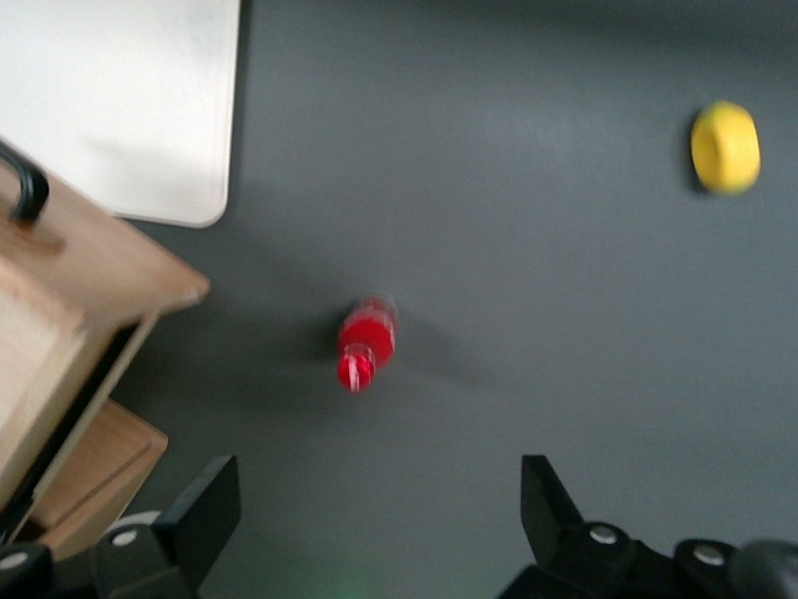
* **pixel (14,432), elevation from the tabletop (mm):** 268
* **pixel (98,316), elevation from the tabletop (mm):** 286
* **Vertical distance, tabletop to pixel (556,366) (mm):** 0
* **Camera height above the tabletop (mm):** 543
